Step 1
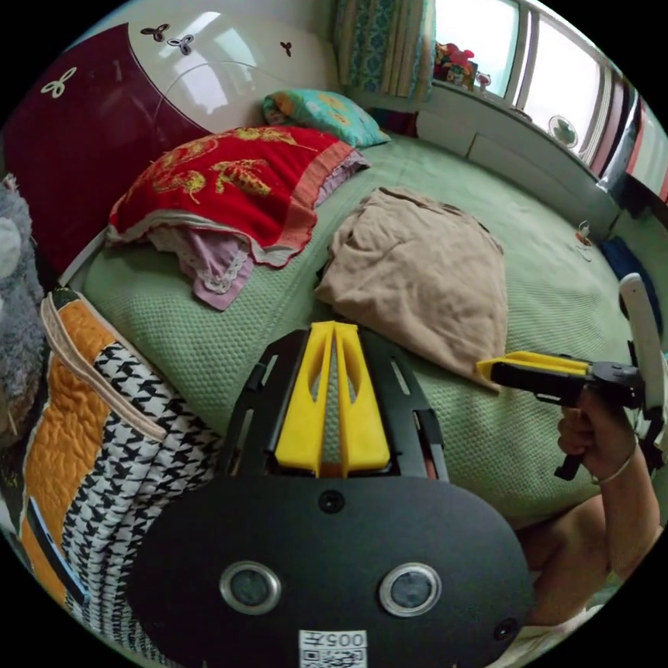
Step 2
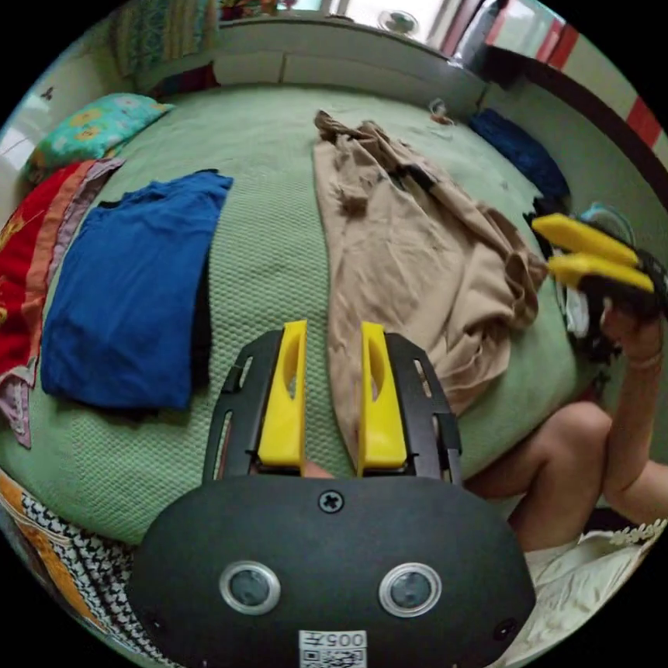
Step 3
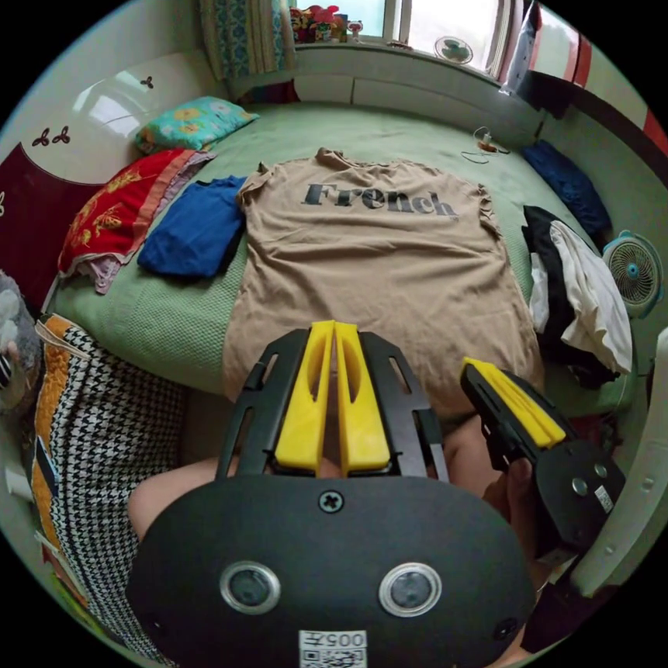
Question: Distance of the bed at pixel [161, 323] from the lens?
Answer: From the lens, the bed at pixel [161, 323] is about 448 mm away.

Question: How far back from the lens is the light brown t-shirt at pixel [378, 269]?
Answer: The camera depth at the light brown t-shirt at pixel [378, 269] is 487 mm.

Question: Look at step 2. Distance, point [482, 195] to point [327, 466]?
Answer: In the real scene, point [482, 195] and point [327, 466] are separated by 805 mm, point to point.

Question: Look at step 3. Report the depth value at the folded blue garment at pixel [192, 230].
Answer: Relative to the camera, the folded blue garment at pixel [192, 230] sits at a depth of 497 mm.

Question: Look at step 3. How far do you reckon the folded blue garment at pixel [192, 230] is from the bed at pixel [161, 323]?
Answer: The distance from the folded blue garment at pixel [192, 230] to the bed at pixel [161, 323] is 271 mm.

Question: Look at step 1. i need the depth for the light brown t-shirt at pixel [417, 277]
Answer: The camera depth at the light brown t-shirt at pixel [417, 277] is 332 mm.

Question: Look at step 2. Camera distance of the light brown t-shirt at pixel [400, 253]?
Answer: The z-distance from the camera to the light brown t-shirt at pixel [400, 253] is 339 mm.

